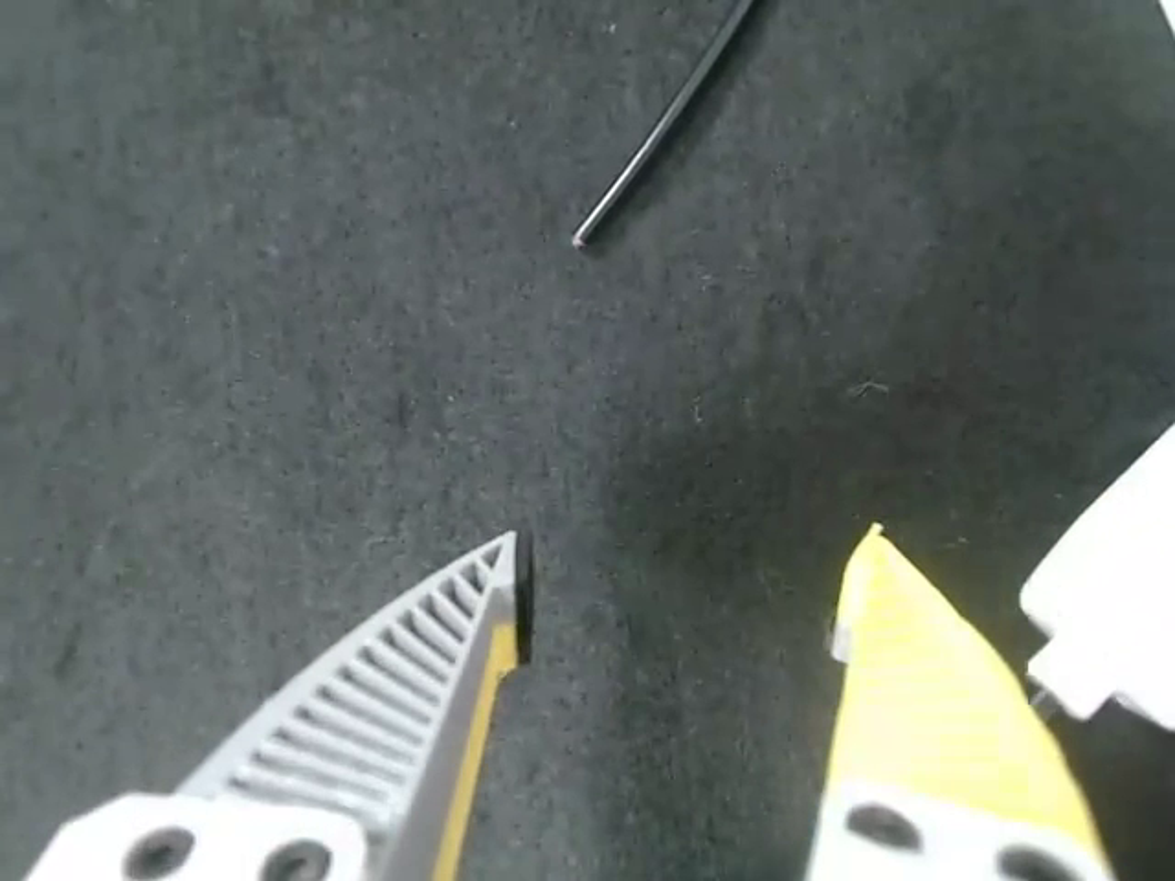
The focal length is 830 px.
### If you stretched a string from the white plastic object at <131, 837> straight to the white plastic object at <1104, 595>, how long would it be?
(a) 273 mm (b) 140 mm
(b)

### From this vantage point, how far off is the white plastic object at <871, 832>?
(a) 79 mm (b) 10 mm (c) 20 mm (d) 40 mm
(a)

